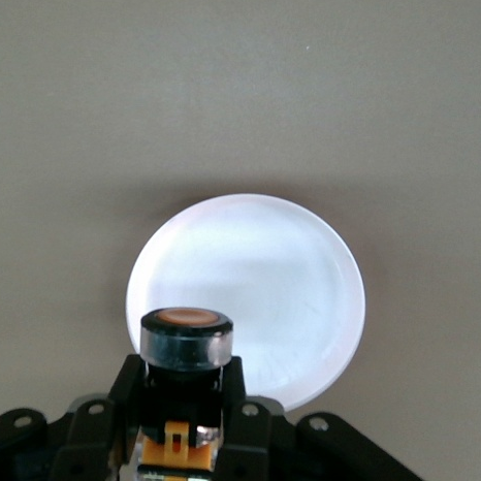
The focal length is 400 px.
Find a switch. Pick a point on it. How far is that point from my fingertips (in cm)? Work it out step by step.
Where the fingertips would meet: pixel (185, 380), depth ≈ 16.4 cm
Switch: pixel (184, 342), depth ≈ 13.3 cm
Ahead = object depth − fingertip depth = 13.3 − 16.4 = -3.1 cm
Right of the fingertips ≈ 0.2 cm
Down from the fingertips ≈ -2.4 cm
Distance = √(ahead² + right² + down²) = √((-3.1)² + 0.2² + (-2.4)²) = 3.9 cm
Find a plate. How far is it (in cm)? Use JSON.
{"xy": [282, 286], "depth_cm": 31.9}
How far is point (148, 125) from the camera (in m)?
0.300
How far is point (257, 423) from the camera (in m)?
0.111
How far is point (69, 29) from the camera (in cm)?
28.7
